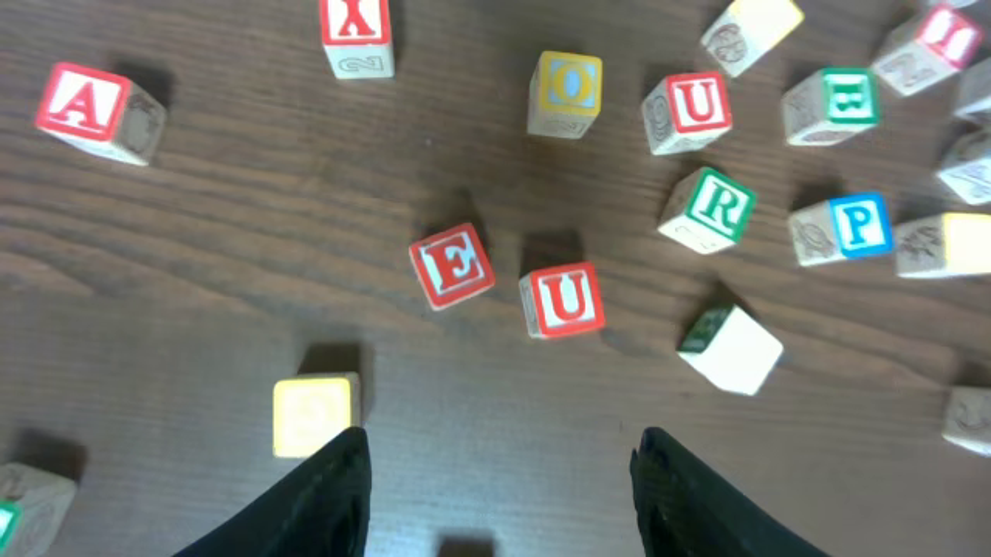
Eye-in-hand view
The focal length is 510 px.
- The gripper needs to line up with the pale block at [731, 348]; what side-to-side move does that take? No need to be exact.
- About 4 inches to the right.
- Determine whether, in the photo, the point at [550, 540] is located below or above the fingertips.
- The point at [550, 540] appears below the fingertips in the photo.
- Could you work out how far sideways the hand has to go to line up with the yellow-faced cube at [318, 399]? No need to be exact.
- Looks like 3 inches to the left.
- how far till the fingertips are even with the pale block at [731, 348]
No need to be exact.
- The pale block at [731, 348] is 5 inches ahead.
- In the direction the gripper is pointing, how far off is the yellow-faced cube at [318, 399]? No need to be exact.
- Still 4 inches.
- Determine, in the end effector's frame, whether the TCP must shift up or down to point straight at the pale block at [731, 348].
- It's down in the gripper's frame.
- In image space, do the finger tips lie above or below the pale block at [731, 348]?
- The finger tips appear below the pale block at [731, 348] in the frame.
